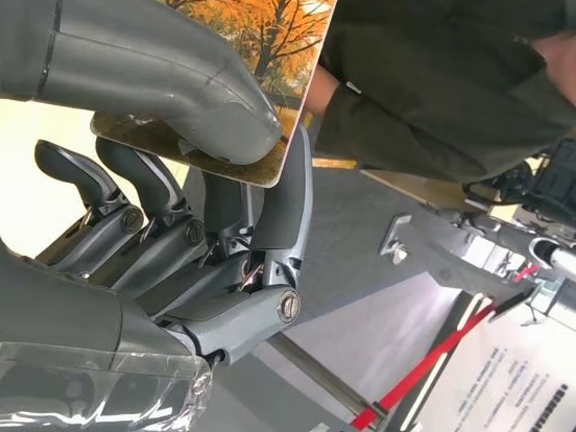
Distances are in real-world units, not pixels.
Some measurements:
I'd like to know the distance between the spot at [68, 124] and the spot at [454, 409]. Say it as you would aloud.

Six hundred ninety-two centimetres.

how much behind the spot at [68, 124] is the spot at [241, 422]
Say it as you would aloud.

Eighty-one centimetres.

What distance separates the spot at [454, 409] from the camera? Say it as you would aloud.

Six hundred twenty-eight centimetres.

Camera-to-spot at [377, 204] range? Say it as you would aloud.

Three hundred fifteen centimetres.

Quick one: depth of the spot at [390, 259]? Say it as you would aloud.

Three hundred eighty-one centimetres.

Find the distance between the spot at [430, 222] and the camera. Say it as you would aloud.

Three hundred seventy-seven centimetres.

